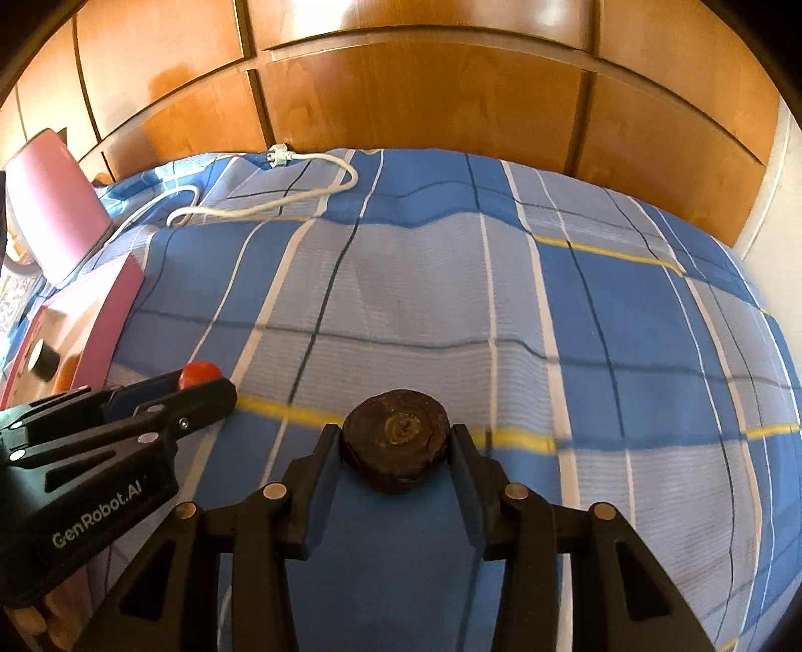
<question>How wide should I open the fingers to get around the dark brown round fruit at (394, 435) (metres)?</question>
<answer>0.040 metres</answer>
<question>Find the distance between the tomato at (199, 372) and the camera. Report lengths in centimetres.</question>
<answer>12.8 centimetres</answer>
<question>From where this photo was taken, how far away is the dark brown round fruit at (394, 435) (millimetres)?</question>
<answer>108 millimetres</answer>
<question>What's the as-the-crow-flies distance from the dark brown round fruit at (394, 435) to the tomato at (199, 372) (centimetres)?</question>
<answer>9.8 centimetres</answer>
